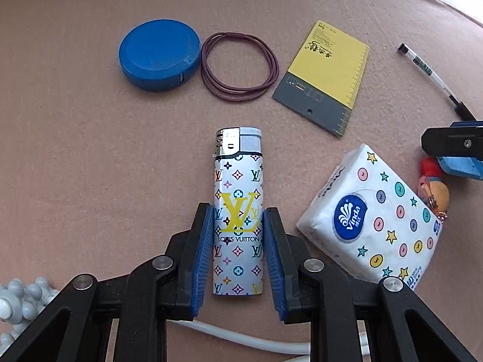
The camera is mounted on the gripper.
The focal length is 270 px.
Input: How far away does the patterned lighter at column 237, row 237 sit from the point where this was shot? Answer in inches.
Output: 4.4 inches.
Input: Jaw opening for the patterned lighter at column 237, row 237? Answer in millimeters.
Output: 21 millimeters.
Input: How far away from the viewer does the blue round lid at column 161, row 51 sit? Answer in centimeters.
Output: 14.3 centimeters.
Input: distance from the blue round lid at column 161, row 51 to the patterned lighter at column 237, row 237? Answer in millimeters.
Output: 110 millimeters.
